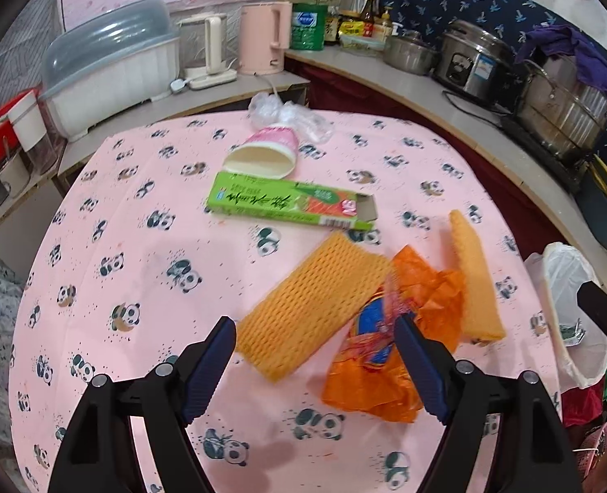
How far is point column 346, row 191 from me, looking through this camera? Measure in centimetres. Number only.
26.5

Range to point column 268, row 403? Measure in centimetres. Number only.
15.3

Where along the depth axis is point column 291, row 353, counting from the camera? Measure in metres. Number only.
0.164

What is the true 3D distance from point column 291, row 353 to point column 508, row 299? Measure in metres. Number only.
0.240

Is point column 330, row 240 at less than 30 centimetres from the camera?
Yes.

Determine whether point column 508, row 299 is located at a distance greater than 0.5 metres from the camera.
No.

